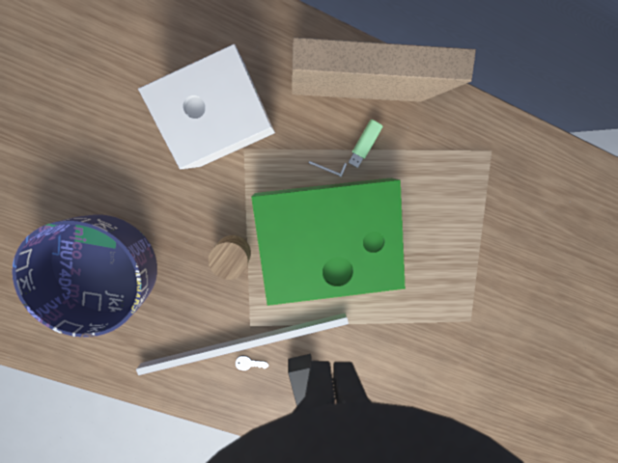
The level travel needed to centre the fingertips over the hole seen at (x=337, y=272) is 4.9 cm.
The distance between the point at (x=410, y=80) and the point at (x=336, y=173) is 12.9 cm.
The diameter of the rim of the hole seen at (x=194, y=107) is 1.9 cm.
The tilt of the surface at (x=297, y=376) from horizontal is 1 deg.
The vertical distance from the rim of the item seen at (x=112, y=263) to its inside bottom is 4.8 cm.
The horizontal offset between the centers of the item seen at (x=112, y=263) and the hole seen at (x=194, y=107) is 21.1 cm.
